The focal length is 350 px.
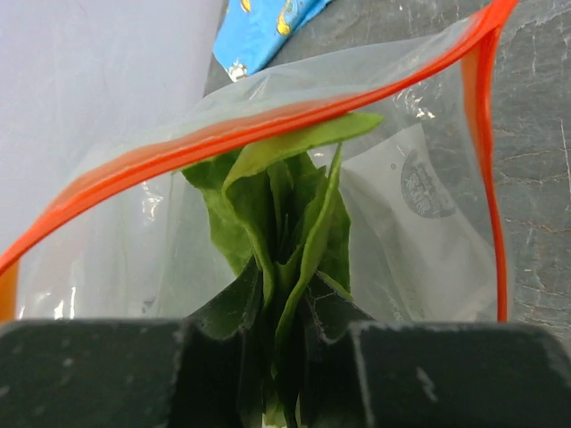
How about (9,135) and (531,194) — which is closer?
(531,194)

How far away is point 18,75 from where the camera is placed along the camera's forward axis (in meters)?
0.515

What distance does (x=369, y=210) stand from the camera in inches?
11.43

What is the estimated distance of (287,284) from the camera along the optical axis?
0.103 metres

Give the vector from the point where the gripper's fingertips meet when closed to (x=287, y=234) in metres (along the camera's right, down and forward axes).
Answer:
(0.003, -0.010, -0.031)

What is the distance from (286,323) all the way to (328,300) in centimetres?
1.3

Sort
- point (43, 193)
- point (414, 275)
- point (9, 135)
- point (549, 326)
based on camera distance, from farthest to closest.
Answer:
point (43, 193), point (9, 135), point (414, 275), point (549, 326)

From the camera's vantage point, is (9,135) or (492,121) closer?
(492,121)

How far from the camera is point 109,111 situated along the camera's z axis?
594 mm

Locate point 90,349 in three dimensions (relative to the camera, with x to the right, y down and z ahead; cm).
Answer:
(-1.9, 1.3, 3.3)

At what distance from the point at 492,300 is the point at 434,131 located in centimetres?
12.4

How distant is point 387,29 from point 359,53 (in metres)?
0.032

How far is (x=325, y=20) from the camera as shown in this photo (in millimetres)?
371

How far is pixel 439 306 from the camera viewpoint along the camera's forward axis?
239 mm

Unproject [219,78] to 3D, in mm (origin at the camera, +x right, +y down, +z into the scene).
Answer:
(-106, -222, 561)

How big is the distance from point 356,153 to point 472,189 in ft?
0.355

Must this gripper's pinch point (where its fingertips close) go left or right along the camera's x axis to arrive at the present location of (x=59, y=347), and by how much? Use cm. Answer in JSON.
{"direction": "left", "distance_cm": 2.0}

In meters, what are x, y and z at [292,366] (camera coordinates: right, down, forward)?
(0.002, 0.043, 0.098)

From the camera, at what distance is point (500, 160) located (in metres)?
0.220

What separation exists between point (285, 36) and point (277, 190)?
0.355 m

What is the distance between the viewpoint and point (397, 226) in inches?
10.60

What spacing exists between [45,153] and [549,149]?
648 millimetres

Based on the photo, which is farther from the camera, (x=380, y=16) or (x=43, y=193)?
(x=43, y=193)

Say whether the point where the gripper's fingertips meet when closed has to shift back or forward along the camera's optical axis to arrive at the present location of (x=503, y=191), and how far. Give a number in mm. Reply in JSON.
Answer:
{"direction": "forward", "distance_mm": 67}

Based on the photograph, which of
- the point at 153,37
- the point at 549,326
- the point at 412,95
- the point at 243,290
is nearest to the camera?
the point at 243,290

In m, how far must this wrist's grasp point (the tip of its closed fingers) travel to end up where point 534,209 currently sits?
0.158

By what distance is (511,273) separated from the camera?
208 millimetres
